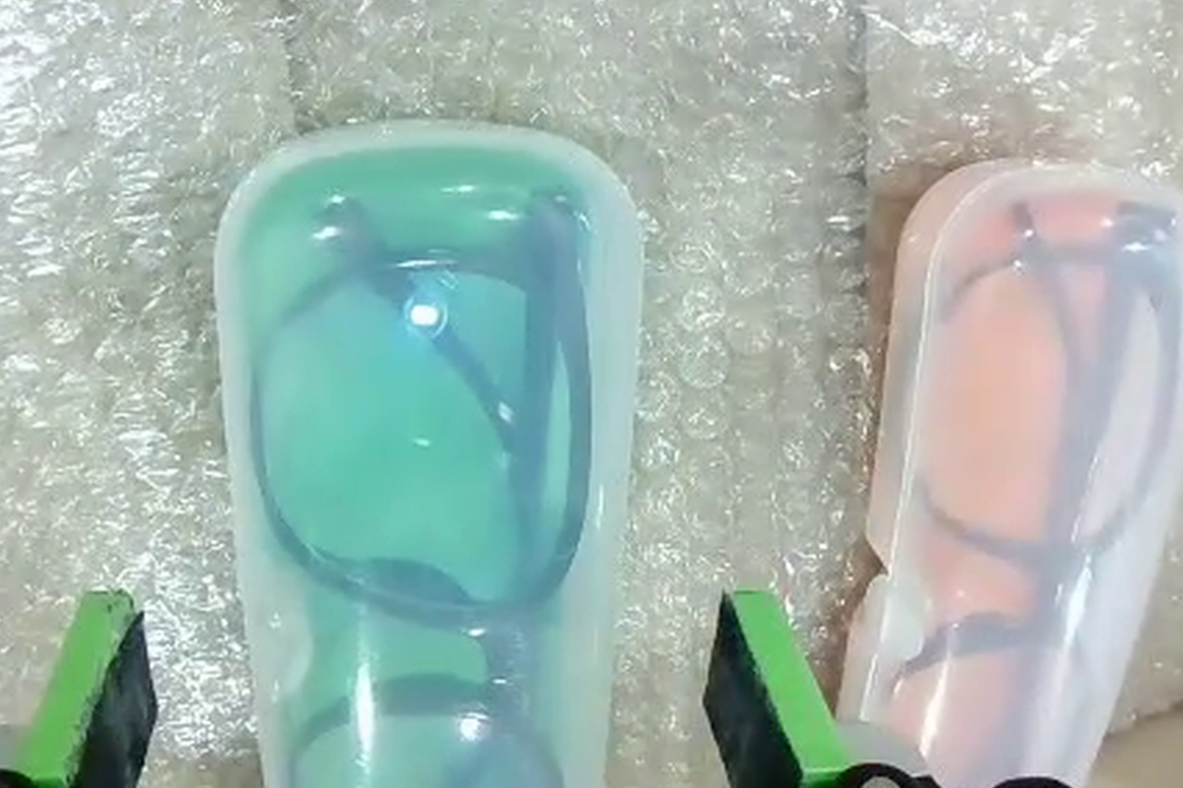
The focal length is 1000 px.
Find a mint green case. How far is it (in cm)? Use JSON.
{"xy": [423, 511], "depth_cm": 14.5}
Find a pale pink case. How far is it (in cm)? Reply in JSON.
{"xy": [1031, 428], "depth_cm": 15.3}
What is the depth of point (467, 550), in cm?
14.8
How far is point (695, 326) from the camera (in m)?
0.17
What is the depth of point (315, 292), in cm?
13.5
